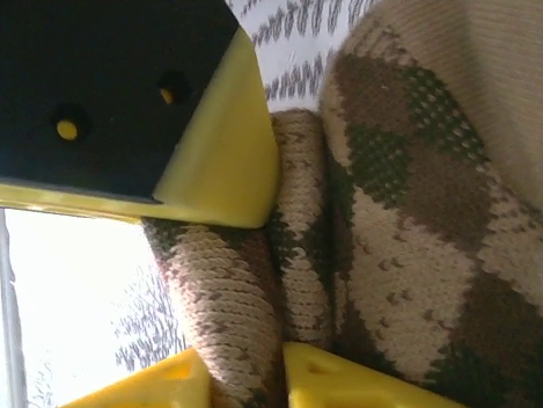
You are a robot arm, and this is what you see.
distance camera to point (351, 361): 0.09 meters
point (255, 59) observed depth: 0.08 meters
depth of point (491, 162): 0.08 meters
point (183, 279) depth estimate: 0.09 meters
